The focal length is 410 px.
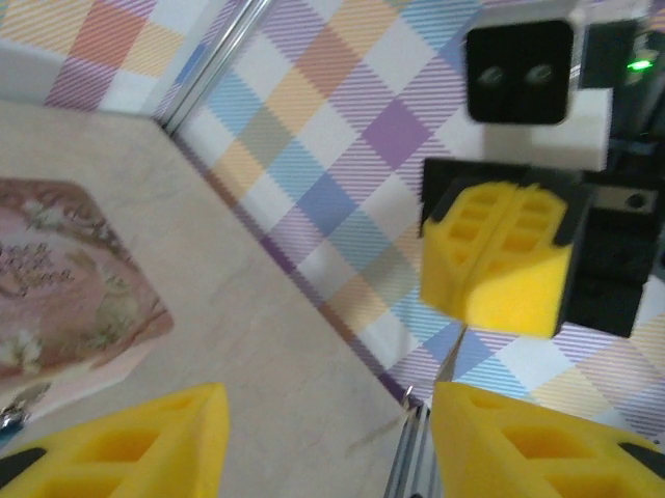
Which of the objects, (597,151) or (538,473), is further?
(597,151)

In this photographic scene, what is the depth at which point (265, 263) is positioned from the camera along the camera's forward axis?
70.4 cm

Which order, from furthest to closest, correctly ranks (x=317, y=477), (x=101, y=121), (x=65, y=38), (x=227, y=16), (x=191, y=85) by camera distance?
(x=191, y=85)
(x=227, y=16)
(x=101, y=121)
(x=65, y=38)
(x=317, y=477)

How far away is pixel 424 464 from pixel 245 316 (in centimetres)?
36.3

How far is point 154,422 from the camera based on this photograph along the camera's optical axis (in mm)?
72

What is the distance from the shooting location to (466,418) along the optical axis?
7.3 cm

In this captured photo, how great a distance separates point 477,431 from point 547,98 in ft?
0.474

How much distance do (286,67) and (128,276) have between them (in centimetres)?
52.8

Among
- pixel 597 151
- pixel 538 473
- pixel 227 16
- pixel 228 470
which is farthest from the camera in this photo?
pixel 227 16

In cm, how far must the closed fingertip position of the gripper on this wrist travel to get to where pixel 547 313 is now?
8.3

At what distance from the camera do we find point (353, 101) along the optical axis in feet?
2.315

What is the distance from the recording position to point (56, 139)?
0.536 metres

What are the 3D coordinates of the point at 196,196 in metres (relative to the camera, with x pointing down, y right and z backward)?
(-0.091, -0.220, -0.691)

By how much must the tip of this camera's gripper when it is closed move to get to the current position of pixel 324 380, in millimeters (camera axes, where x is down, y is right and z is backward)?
(156, -3, -506)

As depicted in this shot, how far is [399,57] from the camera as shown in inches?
26.26

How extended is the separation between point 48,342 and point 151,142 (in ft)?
1.682

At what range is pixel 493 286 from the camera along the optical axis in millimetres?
126

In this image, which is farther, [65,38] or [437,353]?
[437,353]

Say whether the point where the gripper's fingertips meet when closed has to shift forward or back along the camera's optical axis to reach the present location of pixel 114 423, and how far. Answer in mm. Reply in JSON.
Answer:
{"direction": "back", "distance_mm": 21}

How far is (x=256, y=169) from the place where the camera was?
0.791 meters

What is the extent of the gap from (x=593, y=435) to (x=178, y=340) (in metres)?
0.451

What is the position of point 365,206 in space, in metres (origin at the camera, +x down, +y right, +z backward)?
(-0.078, 0.069, -0.734)

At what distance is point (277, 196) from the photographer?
786 millimetres

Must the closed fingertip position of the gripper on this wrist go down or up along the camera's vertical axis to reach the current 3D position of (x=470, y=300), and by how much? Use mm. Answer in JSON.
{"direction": "up", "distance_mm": 20}

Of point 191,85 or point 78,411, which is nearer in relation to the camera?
point 78,411

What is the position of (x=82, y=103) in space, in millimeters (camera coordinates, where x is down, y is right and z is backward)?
(-228, -377, -624)

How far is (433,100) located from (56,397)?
0.631 metres
